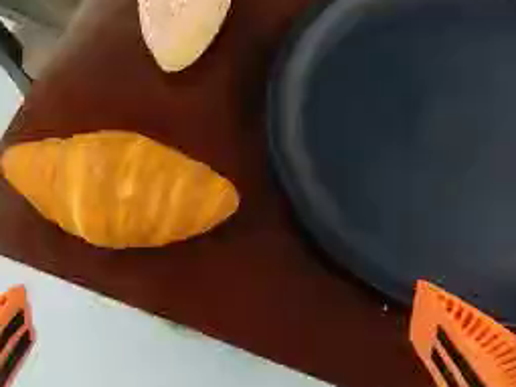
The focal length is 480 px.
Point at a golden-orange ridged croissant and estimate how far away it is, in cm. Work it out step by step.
Pixel: (118, 189)
Edges: (23, 194), (229, 182)
Size in the image = √((229 − 23)² + (194 − 182)²) = 206 px
True size ≈ 12.1 cm
Depth = focal length × true size / size in the image = 480 × 12.1 / 206 = 28.2 cm
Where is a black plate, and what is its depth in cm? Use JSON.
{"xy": [470, 142], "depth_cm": 31.6}
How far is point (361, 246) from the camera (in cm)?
28.7
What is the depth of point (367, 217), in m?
0.30
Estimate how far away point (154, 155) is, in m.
0.28
